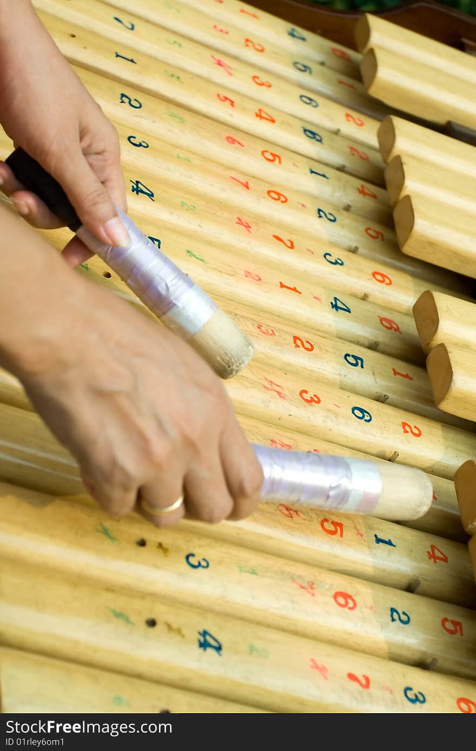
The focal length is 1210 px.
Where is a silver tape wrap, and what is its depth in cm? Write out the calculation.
Position in the image: (154, 279)
Edge pixels: (80, 227), (204, 323)
Size in the image = sqrt((204 - 80)^2 + (323 - 227)^2) = 157 px
Physical size: about 7.0 cm
Distance from the camera = focal length * physical size / size in the image = 1210 * 7.0 / 157 = 53.9 cm
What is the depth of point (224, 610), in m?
0.51
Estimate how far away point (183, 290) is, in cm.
54.1
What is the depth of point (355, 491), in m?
0.53
